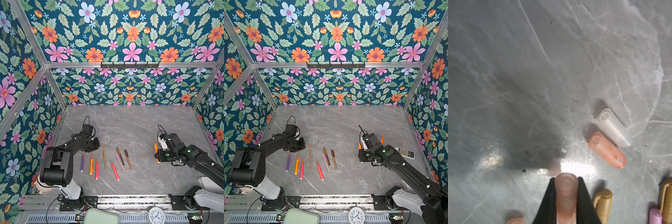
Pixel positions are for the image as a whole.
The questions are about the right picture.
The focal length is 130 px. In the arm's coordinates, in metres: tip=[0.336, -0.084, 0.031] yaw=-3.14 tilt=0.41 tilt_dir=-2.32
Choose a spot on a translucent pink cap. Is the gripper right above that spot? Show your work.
Translucent pink cap: at (566, 202)
Where the gripper would land: (566, 186)
Gap right in the picture ≈ -0.005 m
Gap up in the picture ≈ 0.003 m
Picture right, in the arm's axes = (cos(yaw), sin(yaw)) = (cos(-3.14), sin(-3.14)) = (-1.000, -0.002)
Picture up, in the arm's axes = (-sin(yaw), cos(yaw)) = (0.002, -1.000)
Move = gap right × picture right + gap up × picture up = -0.005 × (-1.000, -0.002) + 0.003 × (0.002, -1.000) = (0.005, -0.003) m
Target = tip + move = (0.336, -0.084) + (0.005, -0.003) = (0.341, -0.087) m
Length of the move = √(0.005² + (-0.003)²) = 0.006 m
Lined up (within 0.02 m)? 0.006 < 0.02, so yes
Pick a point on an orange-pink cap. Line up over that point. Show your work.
Orange-pink cap: at (607, 150)
Where the gripper would land: (566, 186)
Gap right in the picture ≈ 0.038 m
Gap up in the picture ≈ 0.019 m
Picture right, in the arm's axes = (cos(yaw), sin(yaw)) = (cos(-3.14), sin(-3.14)) = (-1.000, -0.002)
Picture up, in the arm's axes = (-sin(yaw), cos(yaw)) = (0.002, -1.000)
Move = gap right × picture right + gap up × picture up = 0.038 × (-1.000, -0.002) + 0.019 × (0.002, -1.000) = (-0.038, -0.019) m
Target = tip + move = (0.336, -0.084) + (-0.038, -0.019) = (0.298, -0.103) m
Length of the move = √((-0.038)² + (-0.019)²) = 0.042 m
Lined up to begin with (within 0.02 m)? 0.042 ≥ 0.02, so no
